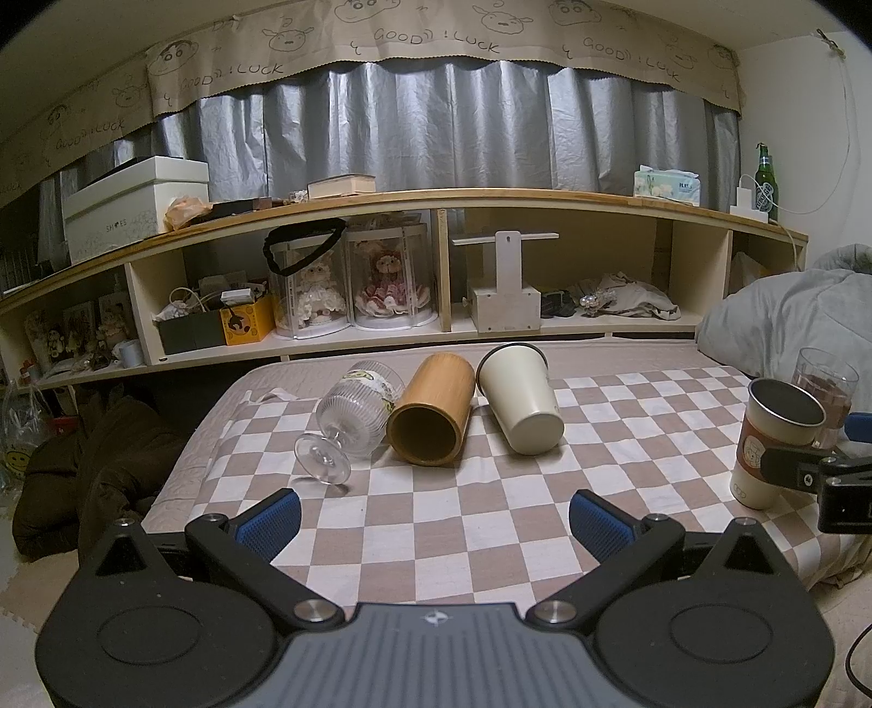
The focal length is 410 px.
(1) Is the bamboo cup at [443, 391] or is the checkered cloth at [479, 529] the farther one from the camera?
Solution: bamboo cup
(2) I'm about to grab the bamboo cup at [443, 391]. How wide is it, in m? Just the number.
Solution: 0.064
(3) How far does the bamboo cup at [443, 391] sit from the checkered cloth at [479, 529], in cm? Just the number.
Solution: 13.4
